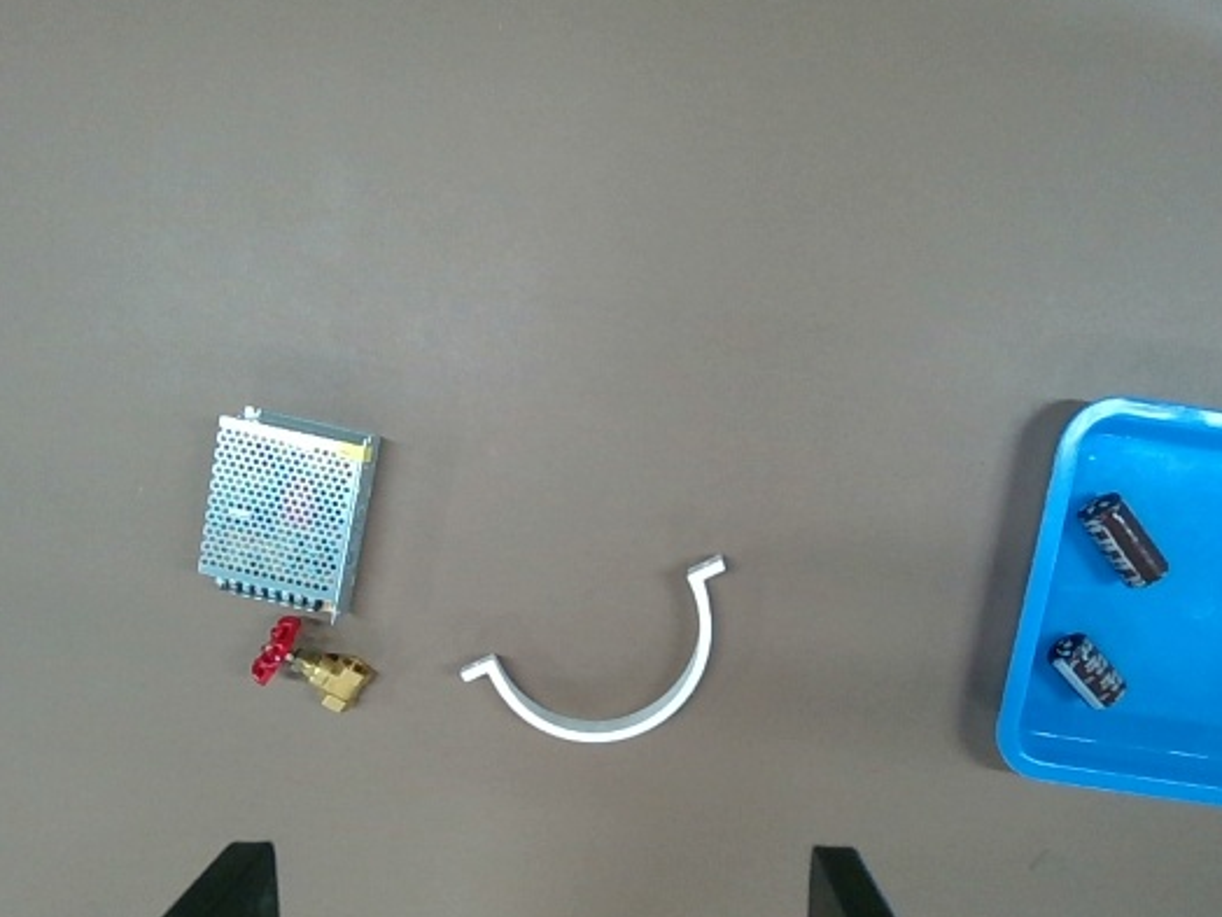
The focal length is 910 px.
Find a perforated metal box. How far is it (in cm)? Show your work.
Location: (295, 479)
Endpoints: (269, 601), (301, 420)
Span in pixels = √((301 - 269)² + (601 - 420)²) = 184 px
Actual span ≈ 12.6 cm
Distance from the camera = focal length · actual span / span in pixels = 910 · 12.6 / 184 = 62.3 cm
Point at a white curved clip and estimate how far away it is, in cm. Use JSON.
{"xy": [563, 729], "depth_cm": 63.9}
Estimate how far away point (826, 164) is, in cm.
59.4
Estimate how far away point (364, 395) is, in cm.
62.7
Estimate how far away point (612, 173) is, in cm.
60.0
